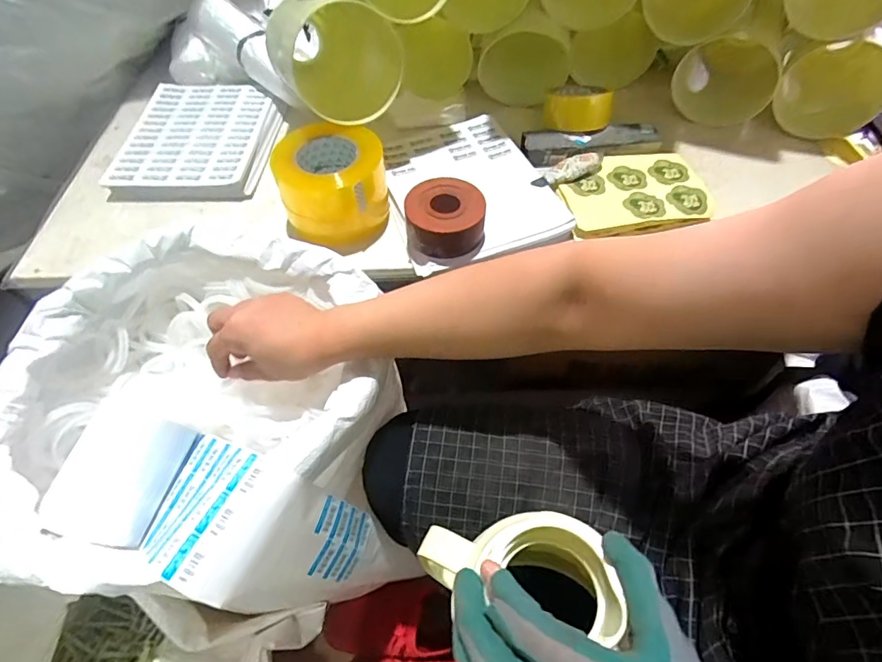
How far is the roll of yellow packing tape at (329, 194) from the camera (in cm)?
61.5
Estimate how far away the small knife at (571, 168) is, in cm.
65.5
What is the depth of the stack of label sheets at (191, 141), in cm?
75.4
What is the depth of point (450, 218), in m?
0.561
